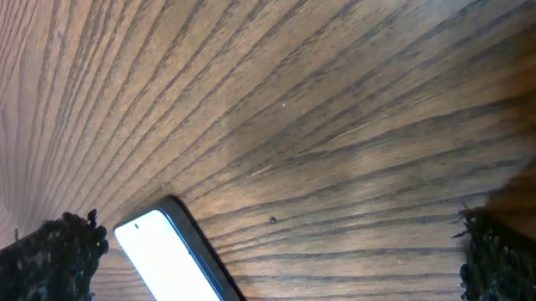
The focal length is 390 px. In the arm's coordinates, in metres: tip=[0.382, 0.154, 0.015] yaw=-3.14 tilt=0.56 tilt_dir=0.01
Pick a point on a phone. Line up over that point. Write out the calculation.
Phone: at (168, 251)
Going straight down, the gripper lands at: (340, 177)
Offset right in the picture ≈ -0.080 m
Offset up in the picture ≈ -0.070 m
Picture right, in the arm's axes = (cos(yaw), sin(yaw)) = (cos(-3.14), sin(-3.14)) = (-1.000, -0.002)
Picture up, in the arm's axes = (-sin(yaw), cos(yaw)) = (0.002, -1.000)
Move = offset right · picture right + offset up · picture up = -0.080 · (-1.000, -0.002) + (-0.070) · (0.002, -1.000) = (0.080, 0.070) m
New position = tip + move = (0.382, 0.154) + (0.080, 0.070) = (0.462, 0.224) m
Distance to move = √(0.080² + 0.070²) = 0.106 m
Already lined up (within 0.02 m)? 0.106 ≥ 0.02, so no
